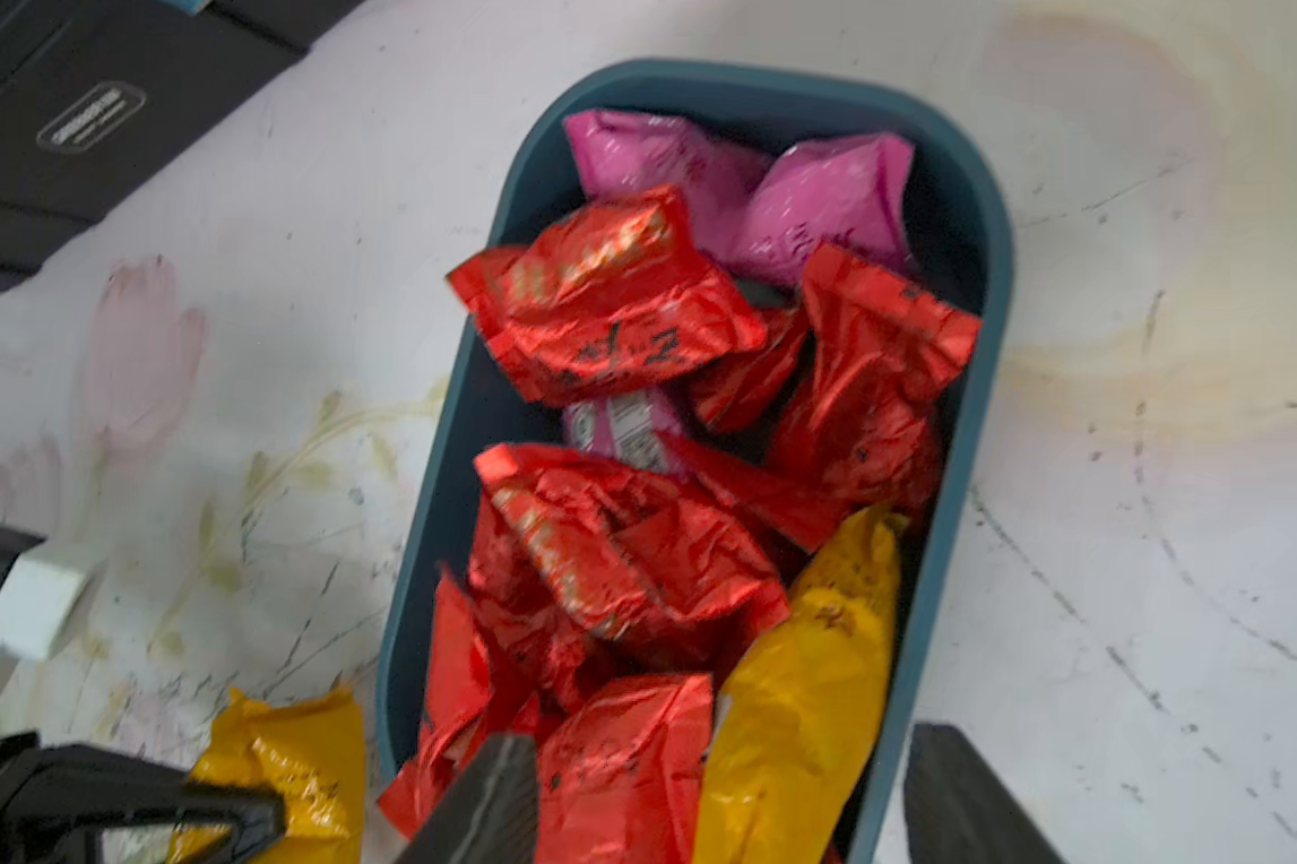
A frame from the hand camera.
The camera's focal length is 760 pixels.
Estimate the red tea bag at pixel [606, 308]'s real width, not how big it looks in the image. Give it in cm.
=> approx. 5.4 cm
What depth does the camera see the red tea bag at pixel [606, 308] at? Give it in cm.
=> approx. 23.3 cm
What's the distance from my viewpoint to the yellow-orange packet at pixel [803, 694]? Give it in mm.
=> approx. 177 mm
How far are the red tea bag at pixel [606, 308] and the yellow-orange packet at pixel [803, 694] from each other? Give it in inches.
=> approx. 4.6 in
